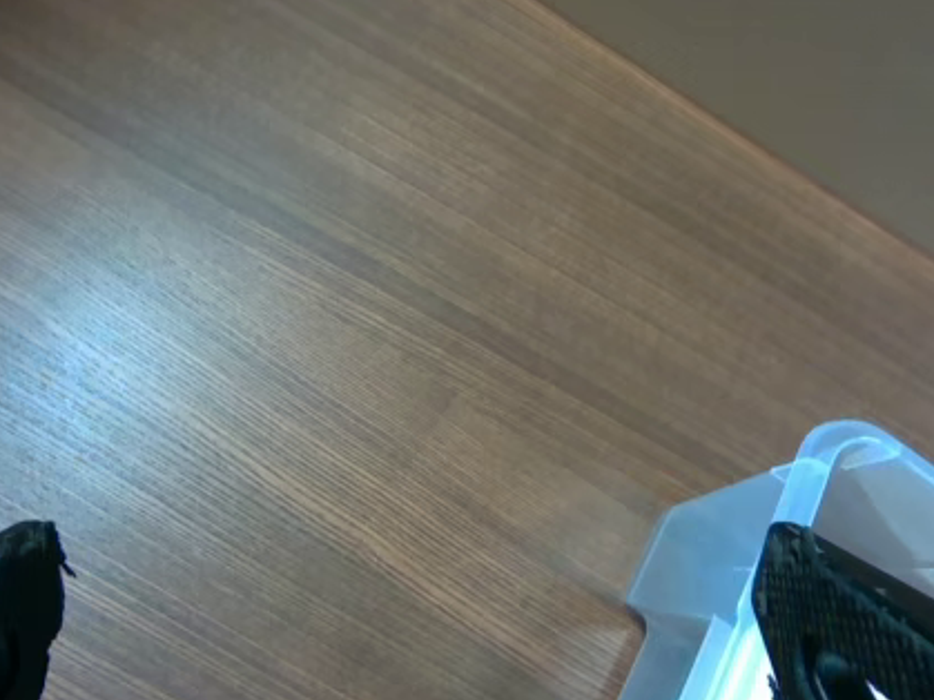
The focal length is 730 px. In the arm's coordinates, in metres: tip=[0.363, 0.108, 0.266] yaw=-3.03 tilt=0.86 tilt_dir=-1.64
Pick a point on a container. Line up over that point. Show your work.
Container: pixel (854, 489)
Where the gripper would land: (294, 582)
Error right in the picture ~ 0.229 m
Error up in the picture ~ 0.037 m
Picture right, in the arm's axes = (cos(yaw), sin(yaw)) = (cos(-3.03), sin(-3.03)) = (-0.994, -0.111)
Picture up, in the arm's axes = (-sin(yaw), cos(yaw)) = (0.111, -0.994)
Move = error right * picture right + error up * picture up = 0.229 * (-0.994, -0.111) + 0.037 * (0.111, -0.994) = (-0.224, -0.062) m
Goal = tip + move = (0.363, 0.108) + (-0.224, -0.062) = (0.139, 0.046) m
Distance to move = sqrt((-0.224)**2 + (-0.062)**2) = 0.232 m
Lined up before the move (within 0.02 m)? 0.232 >= 0.02, so no
